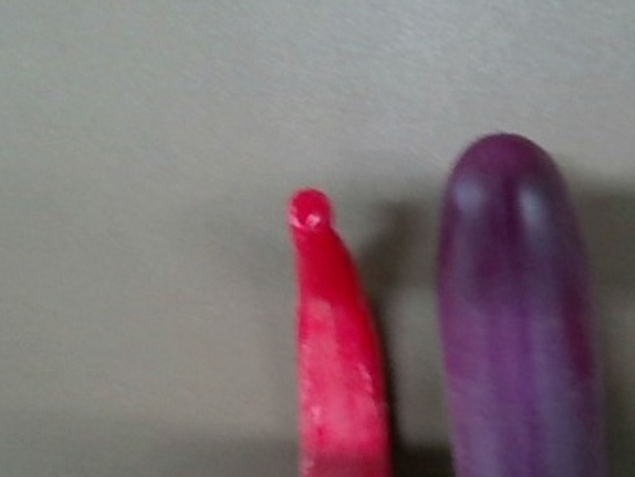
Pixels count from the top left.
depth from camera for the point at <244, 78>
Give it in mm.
219
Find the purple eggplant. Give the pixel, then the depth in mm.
<526, 421>, 176 mm
